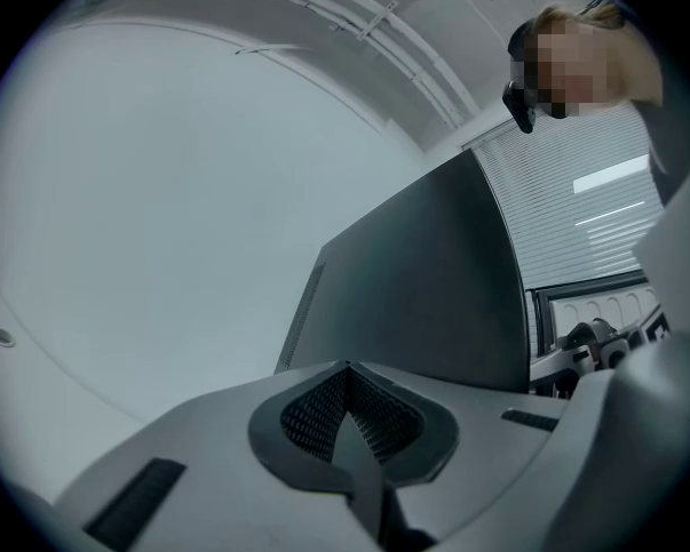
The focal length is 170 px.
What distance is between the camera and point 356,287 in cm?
20.4

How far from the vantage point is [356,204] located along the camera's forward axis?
1.789 feet

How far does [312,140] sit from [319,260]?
476 millimetres

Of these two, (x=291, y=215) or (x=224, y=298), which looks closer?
(x=224, y=298)

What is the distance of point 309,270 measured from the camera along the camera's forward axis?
15.44 inches

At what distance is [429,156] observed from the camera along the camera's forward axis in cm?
115.0

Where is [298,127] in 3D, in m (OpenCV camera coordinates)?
(-0.167, -0.531, 0.493)

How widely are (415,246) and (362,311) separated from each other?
84mm

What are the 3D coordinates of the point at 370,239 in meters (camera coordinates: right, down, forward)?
(0.034, -0.050, 0.232)

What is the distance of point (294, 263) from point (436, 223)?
0.30 m

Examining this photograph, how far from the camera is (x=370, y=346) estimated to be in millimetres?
142

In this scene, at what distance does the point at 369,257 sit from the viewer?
0.21 metres

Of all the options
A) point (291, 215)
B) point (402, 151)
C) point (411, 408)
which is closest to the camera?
point (411, 408)

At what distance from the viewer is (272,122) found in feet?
1.43

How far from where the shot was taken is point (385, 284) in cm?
16.6

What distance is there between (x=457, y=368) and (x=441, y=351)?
15 mm

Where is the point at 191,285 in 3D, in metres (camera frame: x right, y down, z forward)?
(-0.276, 0.016, 0.252)

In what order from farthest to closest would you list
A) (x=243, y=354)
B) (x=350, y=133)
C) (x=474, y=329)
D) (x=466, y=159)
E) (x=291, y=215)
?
(x=350, y=133)
(x=291, y=215)
(x=243, y=354)
(x=466, y=159)
(x=474, y=329)

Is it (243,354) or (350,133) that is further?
(350,133)

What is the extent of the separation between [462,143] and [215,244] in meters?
1.50

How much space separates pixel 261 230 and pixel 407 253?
12.58 inches

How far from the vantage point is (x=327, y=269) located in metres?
0.31

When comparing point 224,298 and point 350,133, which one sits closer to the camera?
point 224,298
